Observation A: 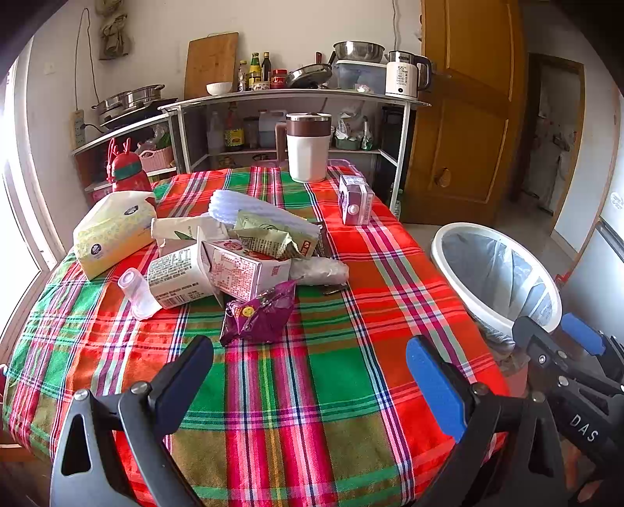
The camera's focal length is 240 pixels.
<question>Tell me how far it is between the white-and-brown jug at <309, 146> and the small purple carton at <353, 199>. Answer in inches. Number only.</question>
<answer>6.9</answer>
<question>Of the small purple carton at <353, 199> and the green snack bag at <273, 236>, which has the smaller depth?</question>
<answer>green snack bag</answer>
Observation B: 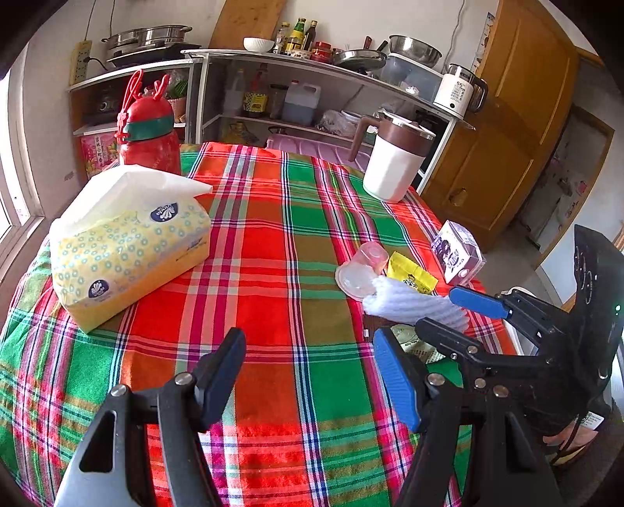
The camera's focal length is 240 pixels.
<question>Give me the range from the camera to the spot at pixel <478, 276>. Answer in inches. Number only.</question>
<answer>49.2</answer>
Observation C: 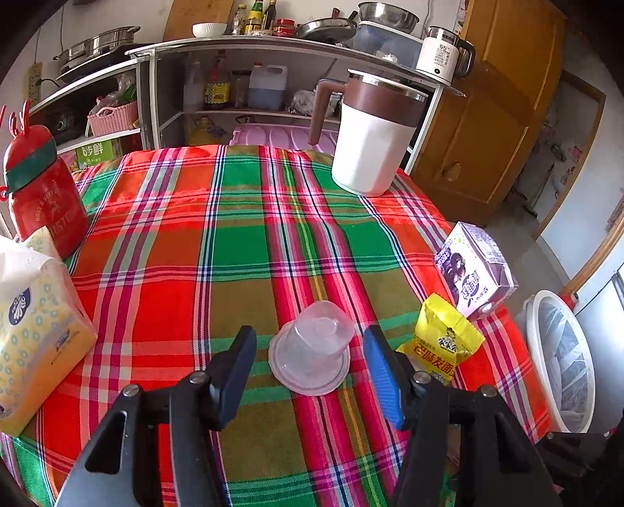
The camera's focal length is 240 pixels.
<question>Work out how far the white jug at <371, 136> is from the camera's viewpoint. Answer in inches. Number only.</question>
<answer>8.1</answer>
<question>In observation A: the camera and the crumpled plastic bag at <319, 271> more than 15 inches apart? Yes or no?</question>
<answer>No.</answer>
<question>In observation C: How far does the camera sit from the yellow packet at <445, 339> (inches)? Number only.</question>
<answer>4.7</answer>
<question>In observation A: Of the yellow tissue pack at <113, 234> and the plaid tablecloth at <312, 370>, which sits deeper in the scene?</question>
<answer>yellow tissue pack</answer>
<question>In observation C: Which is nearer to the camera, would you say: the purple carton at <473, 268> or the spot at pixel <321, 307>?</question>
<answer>spot at pixel <321, 307></answer>
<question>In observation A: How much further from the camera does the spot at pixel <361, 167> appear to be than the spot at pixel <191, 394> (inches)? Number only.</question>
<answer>52.1</answer>
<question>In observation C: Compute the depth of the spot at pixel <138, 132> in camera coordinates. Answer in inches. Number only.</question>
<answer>22.6</answer>
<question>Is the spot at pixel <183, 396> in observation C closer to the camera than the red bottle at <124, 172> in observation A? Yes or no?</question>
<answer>Yes.</answer>
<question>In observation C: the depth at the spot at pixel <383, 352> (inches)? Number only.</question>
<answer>3.6</answer>
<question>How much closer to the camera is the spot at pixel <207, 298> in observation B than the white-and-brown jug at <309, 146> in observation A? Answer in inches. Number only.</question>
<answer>8.7</answer>
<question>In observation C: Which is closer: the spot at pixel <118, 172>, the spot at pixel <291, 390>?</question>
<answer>spot at pixel <291, 390></answer>
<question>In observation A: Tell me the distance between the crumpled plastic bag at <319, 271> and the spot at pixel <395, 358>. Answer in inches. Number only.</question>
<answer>4.1</answer>
